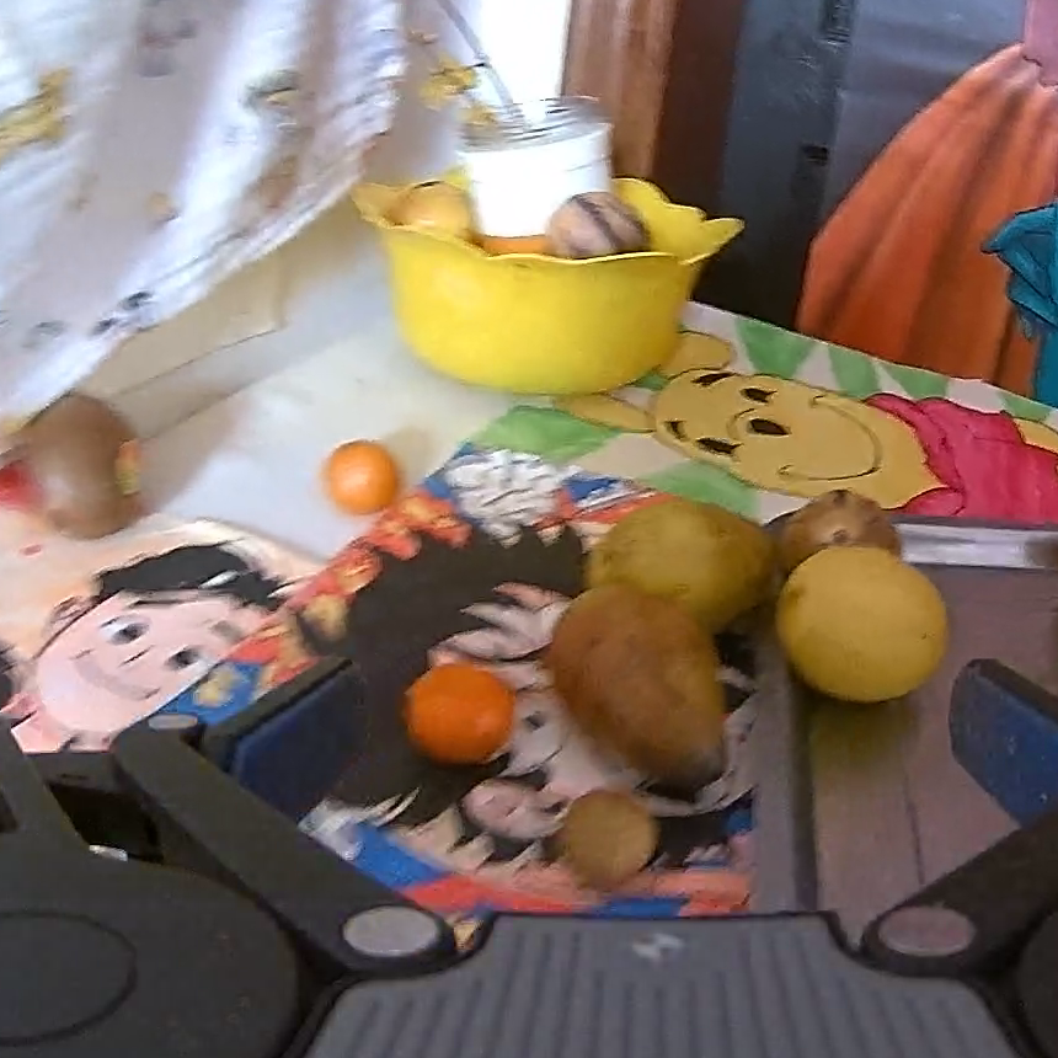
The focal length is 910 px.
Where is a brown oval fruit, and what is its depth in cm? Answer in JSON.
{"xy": [640, 688], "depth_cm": 25.9}
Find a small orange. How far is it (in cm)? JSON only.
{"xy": [363, 476], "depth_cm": 37.7}
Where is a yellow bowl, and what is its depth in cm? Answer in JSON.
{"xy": [541, 319], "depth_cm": 46.1}
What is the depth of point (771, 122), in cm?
80.2
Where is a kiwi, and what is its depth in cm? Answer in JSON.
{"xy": [86, 466], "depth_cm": 31.7}
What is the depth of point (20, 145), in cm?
25.2
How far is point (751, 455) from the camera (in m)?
0.50
